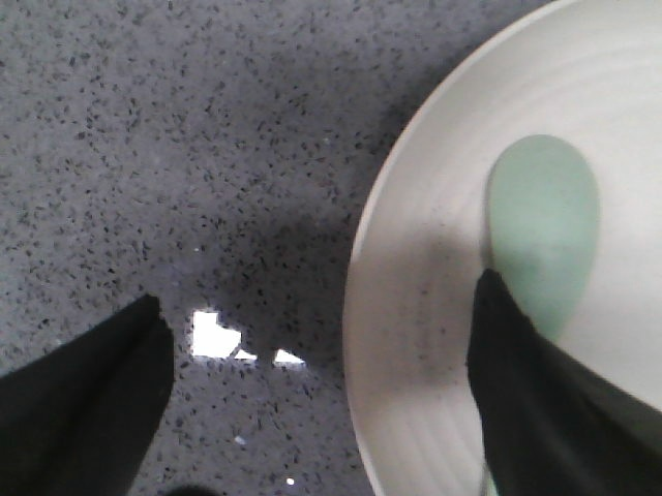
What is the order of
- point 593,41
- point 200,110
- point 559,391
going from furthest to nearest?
1. point 200,110
2. point 593,41
3. point 559,391

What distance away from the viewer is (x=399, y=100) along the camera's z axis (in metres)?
0.185

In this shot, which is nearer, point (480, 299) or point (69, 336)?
point (480, 299)

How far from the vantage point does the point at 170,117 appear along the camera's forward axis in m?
0.188

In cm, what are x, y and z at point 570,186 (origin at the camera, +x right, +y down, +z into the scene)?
(8.1, -1.3, 17.3)

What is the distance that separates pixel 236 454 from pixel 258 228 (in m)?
0.080

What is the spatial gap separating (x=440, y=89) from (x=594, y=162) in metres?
0.067

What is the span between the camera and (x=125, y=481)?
0.093 meters

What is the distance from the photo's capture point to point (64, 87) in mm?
190

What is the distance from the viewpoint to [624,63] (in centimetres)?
17.4

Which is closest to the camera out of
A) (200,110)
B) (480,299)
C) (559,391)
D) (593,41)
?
(559,391)

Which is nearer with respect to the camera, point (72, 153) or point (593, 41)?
point (593, 41)

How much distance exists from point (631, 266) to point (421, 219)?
0.075 metres

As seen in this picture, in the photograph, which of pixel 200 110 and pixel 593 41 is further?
pixel 200 110

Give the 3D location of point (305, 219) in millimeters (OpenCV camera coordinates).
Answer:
(-10, -2, 184)

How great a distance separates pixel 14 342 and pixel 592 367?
0.206m

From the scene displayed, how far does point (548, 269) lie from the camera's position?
174 mm

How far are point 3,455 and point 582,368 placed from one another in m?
0.084

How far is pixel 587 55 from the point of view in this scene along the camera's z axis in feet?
0.558

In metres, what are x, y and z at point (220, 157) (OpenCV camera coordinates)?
(-0.041, -0.025, 0.186)

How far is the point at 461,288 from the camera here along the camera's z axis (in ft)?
0.594

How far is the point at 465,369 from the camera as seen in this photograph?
17.9 centimetres

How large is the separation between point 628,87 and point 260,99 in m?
0.129
